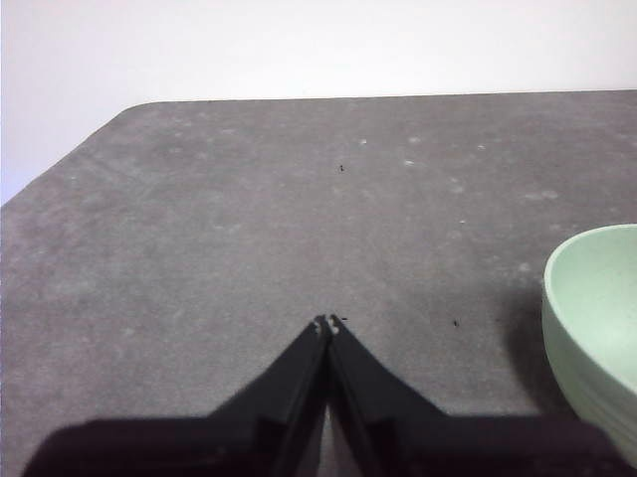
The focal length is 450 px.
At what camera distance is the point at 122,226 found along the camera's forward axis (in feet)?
1.38

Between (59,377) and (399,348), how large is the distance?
20.5 cm

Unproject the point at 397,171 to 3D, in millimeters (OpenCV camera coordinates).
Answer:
(80, -76, 505)

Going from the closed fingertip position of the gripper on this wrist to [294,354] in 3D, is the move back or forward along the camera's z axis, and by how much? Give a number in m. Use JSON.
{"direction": "back", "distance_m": 0.028}

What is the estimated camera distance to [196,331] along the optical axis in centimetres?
29.9

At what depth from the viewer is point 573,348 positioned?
19.0 centimetres

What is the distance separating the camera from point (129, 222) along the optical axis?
0.42 meters

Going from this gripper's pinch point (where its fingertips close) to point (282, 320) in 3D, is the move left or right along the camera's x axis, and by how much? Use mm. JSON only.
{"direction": "left", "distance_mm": 30}

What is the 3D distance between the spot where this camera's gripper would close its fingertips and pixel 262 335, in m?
0.17

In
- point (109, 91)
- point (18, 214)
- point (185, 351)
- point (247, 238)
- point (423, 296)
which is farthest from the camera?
point (109, 91)

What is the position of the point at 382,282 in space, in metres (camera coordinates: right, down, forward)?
(0.043, 0.033, 0.339)

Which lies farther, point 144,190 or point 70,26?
point 70,26

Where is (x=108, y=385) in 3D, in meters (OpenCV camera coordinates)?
(-0.126, 0.085, 0.264)

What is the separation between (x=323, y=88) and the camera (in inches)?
29.08

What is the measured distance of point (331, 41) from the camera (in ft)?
2.29

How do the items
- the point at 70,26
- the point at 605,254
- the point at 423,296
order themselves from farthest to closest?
the point at 70,26 → the point at 423,296 → the point at 605,254

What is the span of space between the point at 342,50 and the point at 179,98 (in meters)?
0.27

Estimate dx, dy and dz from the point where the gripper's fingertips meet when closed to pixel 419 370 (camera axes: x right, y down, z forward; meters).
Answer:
(0.055, 0.051, 0.135)

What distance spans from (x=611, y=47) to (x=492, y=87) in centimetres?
18.9

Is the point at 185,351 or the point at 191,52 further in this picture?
the point at 191,52

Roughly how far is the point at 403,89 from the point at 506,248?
453mm

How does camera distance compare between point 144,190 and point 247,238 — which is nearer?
point 247,238

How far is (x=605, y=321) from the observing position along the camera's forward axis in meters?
0.27

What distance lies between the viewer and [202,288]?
0.34 m

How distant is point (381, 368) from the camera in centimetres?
9.8

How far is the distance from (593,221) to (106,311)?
40.5 centimetres

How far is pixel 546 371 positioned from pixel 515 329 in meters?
0.04
